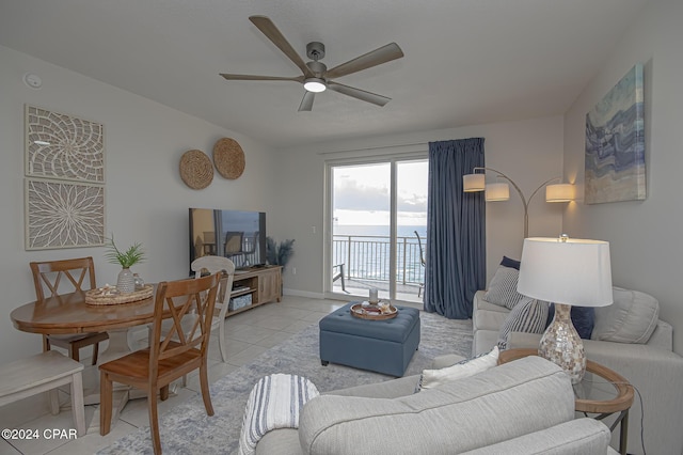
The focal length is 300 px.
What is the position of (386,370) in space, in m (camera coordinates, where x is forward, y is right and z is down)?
(2.48, 0.37, 1.17)

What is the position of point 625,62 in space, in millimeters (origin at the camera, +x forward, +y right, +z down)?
(2125, 1995, -1157)

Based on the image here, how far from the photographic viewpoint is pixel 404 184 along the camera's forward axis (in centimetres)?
475

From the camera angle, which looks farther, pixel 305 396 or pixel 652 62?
pixel 652 62

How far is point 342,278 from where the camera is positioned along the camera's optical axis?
18.5 ft

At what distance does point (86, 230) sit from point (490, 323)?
3791 millimetres

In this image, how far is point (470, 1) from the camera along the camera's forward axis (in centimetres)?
183

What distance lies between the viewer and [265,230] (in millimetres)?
4750

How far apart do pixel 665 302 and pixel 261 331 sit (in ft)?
11.2

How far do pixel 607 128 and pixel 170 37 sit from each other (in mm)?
3327

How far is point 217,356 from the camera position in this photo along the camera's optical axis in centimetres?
292

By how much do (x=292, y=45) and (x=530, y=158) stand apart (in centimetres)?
326

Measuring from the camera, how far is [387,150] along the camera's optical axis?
462 centimetres

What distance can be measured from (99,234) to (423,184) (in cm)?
402

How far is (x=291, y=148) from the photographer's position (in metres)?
5.34

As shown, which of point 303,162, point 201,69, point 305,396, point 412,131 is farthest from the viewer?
point 303,162

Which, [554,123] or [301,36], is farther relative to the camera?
[554,123]

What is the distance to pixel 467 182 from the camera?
367 cm

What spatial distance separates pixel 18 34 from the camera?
223 centimetres

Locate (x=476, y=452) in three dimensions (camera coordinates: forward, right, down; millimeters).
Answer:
(639, 285, 474)

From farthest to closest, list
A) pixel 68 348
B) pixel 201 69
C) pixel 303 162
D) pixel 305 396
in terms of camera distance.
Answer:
pixel 303 162 → pixel 201 69 → pixel 68 348 → pixel 305 396

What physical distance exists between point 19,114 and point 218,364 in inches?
104
